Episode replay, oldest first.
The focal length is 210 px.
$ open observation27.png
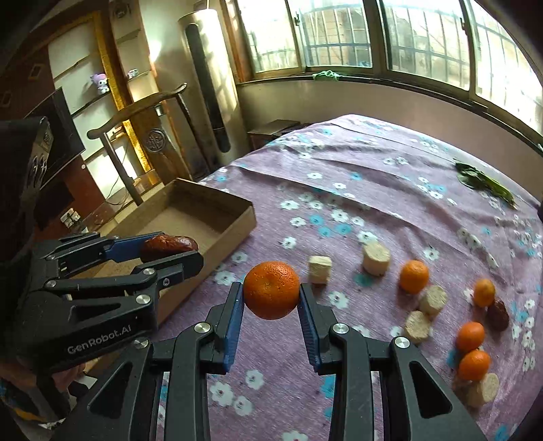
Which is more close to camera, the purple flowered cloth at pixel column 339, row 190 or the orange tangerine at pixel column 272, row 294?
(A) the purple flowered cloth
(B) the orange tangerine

(B) the orange tangerine

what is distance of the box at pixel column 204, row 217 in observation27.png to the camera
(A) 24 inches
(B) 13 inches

(B) 13 inches

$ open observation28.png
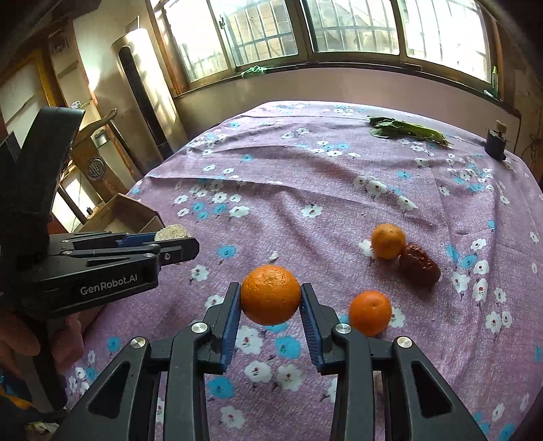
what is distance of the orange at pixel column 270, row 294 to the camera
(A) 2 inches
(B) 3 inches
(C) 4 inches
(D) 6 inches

(C) 4 inches

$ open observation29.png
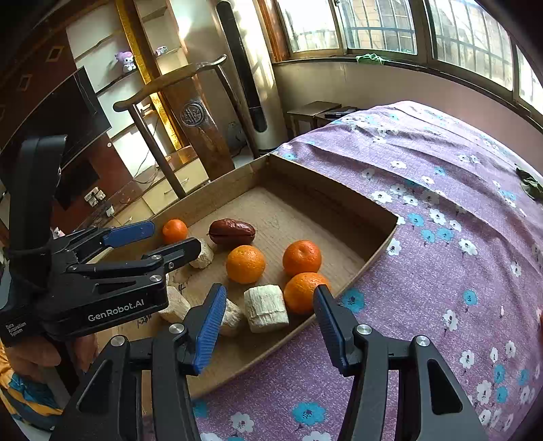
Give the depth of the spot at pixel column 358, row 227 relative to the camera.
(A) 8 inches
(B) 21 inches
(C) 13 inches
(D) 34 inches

(A) 8 inches

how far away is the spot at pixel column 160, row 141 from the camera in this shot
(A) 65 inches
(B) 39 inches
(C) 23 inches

(A) 65 inches

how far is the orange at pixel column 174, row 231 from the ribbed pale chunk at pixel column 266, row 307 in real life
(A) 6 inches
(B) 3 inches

(A) 6 inches

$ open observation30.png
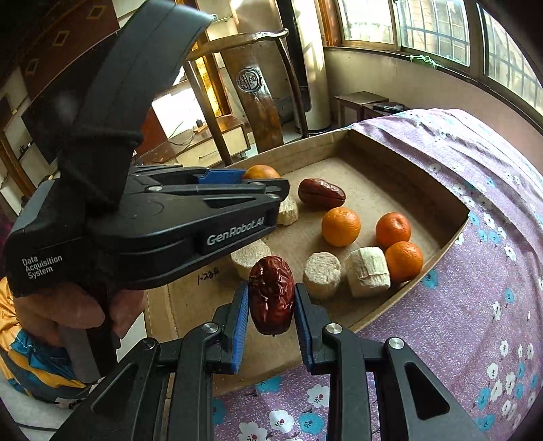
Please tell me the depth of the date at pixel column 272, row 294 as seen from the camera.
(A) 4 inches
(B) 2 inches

(A) 4 inches

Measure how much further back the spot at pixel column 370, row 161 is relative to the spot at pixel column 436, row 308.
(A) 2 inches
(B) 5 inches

(B) 5 inches

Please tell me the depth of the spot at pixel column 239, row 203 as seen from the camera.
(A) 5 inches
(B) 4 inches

(B) 4 inches

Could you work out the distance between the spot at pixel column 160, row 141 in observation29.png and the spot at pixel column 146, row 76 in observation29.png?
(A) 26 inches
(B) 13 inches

(A) 26 inches

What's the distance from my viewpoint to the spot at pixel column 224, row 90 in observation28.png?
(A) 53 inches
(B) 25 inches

(A) 53 inches

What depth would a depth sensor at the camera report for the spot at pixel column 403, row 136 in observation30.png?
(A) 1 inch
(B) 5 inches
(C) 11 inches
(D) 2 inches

(C) 11 inches

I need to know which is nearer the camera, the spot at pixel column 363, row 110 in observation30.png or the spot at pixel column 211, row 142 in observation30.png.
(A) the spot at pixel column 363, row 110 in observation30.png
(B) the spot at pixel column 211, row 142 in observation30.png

(A) the spot at pixel column 363, row 110 in observation30.png

